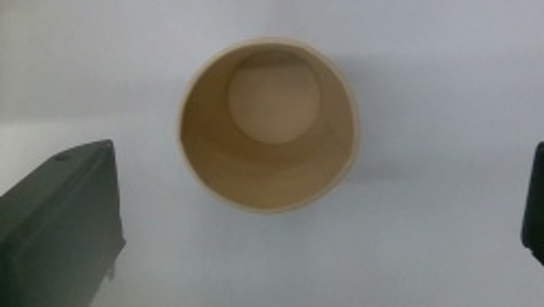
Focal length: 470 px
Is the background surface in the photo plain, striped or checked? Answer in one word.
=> Plain
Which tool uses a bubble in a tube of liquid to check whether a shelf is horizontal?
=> A spirit level
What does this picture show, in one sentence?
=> It shows an open, empty tan cup on a pale surface, with dark gripper fingers on either side.
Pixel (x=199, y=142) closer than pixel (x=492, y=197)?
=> yes
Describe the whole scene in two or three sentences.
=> A tan, round, empty cup is seen from above on a pale grey-white surface. Dark gripper fingers come into view at the left and right edges. Nothing else is on the surface.
